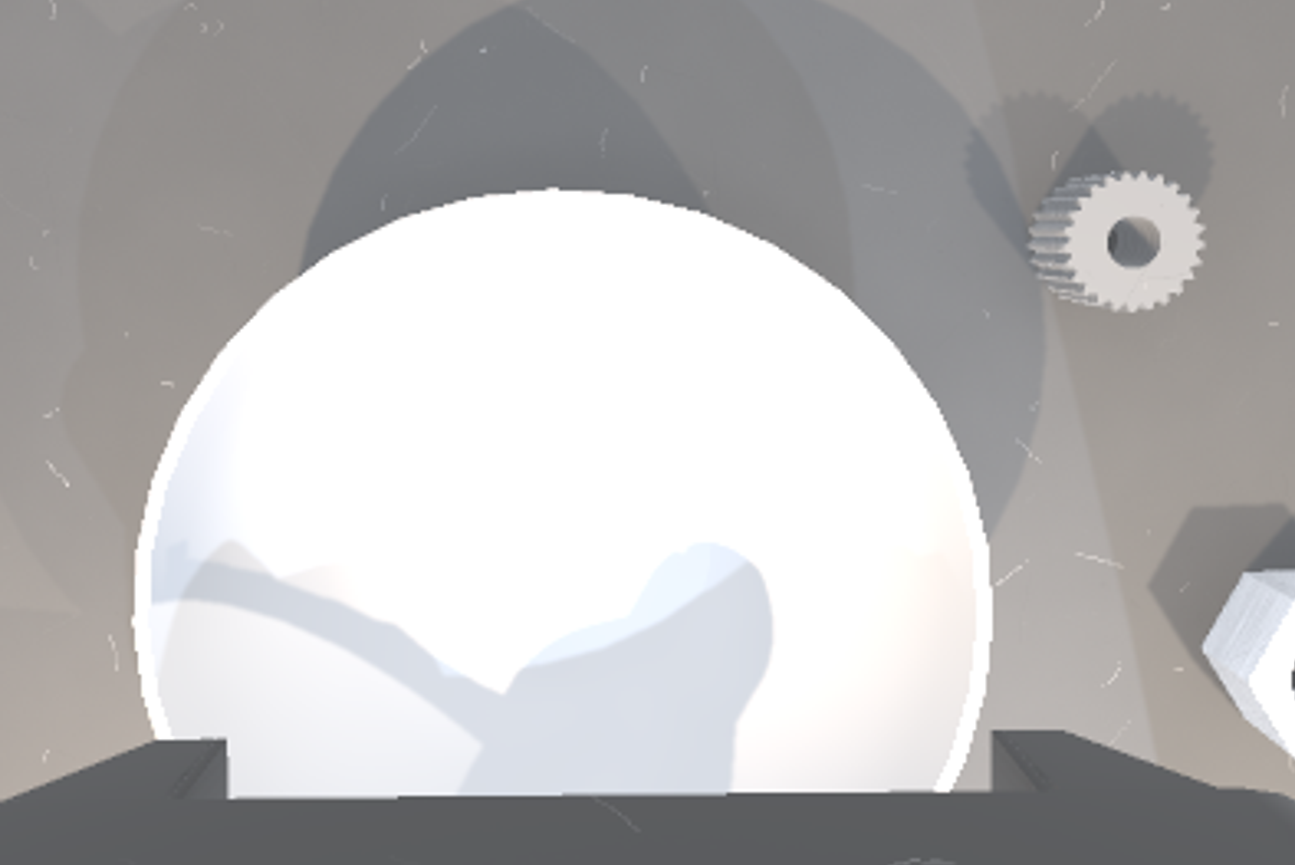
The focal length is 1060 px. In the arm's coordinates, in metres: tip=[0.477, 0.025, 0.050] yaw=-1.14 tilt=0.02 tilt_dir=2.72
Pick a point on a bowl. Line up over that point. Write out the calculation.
Bowl: at (563, 524)
Spot straight below the gripper: (611, 500)
Error right in the picture ≈ -0.013 m
Error up in the picture ≈ -0.006 m
Picture right, in the arm's axes = (cos(yaw), sin(yaw)) = (cos(-1.14), sin(-1.14)) = (0.418, -0.909)
Picture up, in the arm's axes = (-sin(yaw), cos(yaw)) = (0.909, 0.418)
Move = error right × picture right + error up × picture up = -0.013 × (0.418, -0.909) + (-0.006) × (0.909, 0.418) = (-0.011, 0.009) m
Goal = tip + move = (0.477, 0.025) + (-0.011, 0.009) = (0.466, 0.034) m
Length of the move = √((-0.011)² + 0.009²) = 0.014 m
Lined up to begin with (within 0.02 m)? 0.014 < 0.02, so yes
